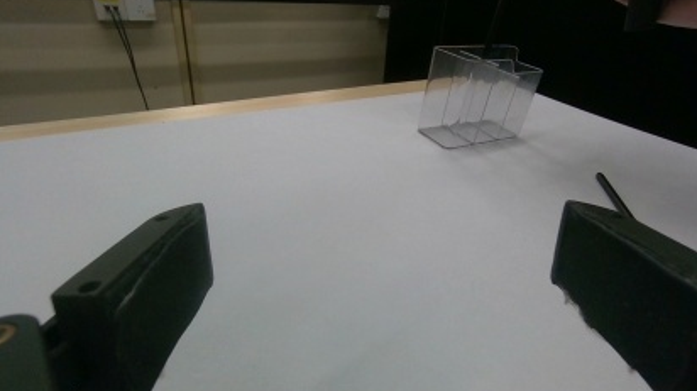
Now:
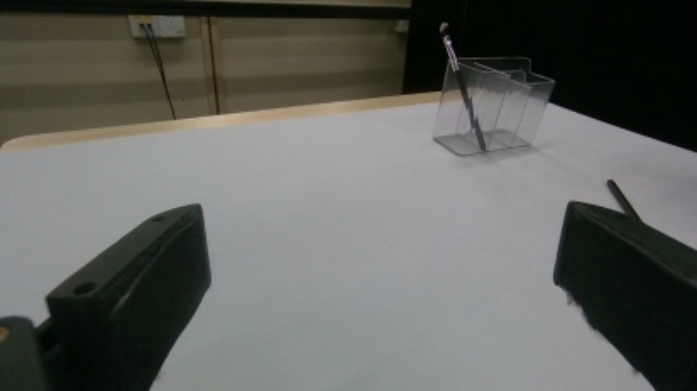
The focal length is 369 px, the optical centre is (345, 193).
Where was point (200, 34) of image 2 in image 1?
[172, 18]
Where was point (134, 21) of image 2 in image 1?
[99, 3]
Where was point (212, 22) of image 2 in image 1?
[184, 6]
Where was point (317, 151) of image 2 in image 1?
[296, 145]
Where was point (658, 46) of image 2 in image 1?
[639, 35]
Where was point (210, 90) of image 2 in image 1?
[184, 78]
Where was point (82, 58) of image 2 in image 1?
[42, 42]
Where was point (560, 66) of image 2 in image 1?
[542, 54]
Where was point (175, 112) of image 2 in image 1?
[147, 102]
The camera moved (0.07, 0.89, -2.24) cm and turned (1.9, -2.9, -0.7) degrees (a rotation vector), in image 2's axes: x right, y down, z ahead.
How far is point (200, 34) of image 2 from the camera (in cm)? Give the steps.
Match in image 1: (172, 18)
Lens distortion: small
Without the rotation = (172, 18) rotated by (-1.9, 2.9, 0.7) degrees = (199, 34)
Disparity in x = 199 - 200 = -1 px, too small to triangulate
Estimated depth ≈ 135.5 cm
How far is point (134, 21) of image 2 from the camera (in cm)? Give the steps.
Match in image 1: (99, 3)
Lens distortion: small
Without the rotation = (99, 3) rotated by (-1.9, 2.9, 0.7) degrees = (131, 21)
Disparity in x = 131 - 134 = -3 px, too small to triangulate
Estimated depth ≈ 122.1 cm
